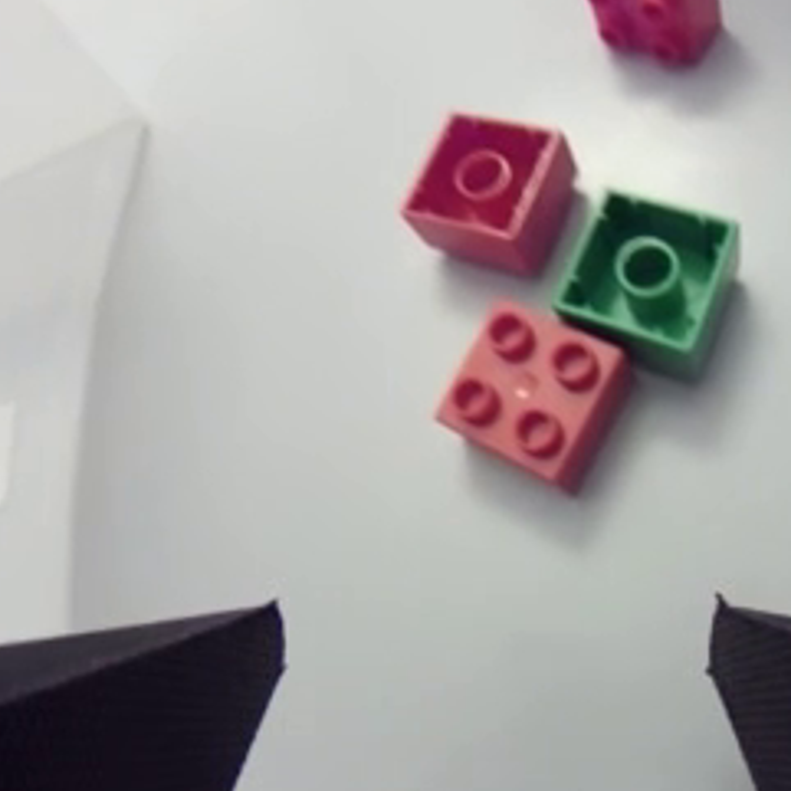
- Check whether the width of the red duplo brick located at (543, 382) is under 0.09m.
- yes
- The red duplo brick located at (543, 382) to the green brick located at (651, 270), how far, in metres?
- Around 0.035m, point to point.
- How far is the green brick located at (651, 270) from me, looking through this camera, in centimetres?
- I'd estimate 16.0cm.
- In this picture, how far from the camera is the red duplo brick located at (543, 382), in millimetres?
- I'd say 161mm.
